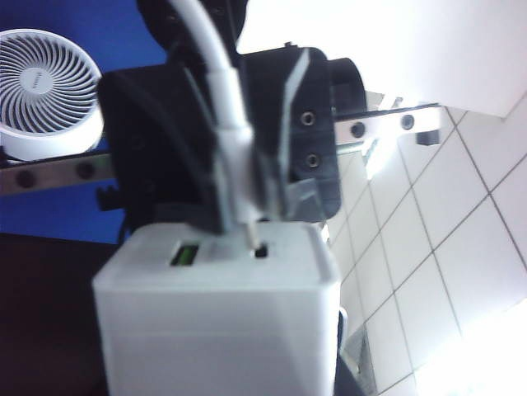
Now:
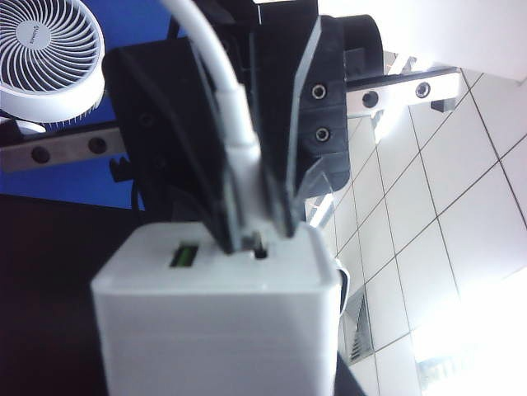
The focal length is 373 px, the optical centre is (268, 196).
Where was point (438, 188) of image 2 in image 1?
[432, 222]
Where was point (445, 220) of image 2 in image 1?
[441, 254]
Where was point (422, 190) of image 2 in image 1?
[416, 224]
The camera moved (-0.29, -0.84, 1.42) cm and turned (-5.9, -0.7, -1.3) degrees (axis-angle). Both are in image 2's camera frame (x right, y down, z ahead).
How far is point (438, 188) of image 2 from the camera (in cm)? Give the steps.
In image 1: (432, 222)
Lens distortion: small
Corrected for the turn = (432, 222) rotated by (5.9, 0.7, 1.3) degrees = (437, 187)
Parallax in x = 437 − 438 = -1 px, too small to triangulate
Depth by eye ≈ 333.4 cm
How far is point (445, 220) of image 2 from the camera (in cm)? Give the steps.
In image 1: (441, 254)
Lens distortion: small
Corrected for the turn = (441, 254) rotated by (5.9, 0.7, 1.3) degrees = (444, 219)
Parallax in x = 444 − 445 = -1 px, too small to triangulate
Depth by eye ≈ 314.6 cm
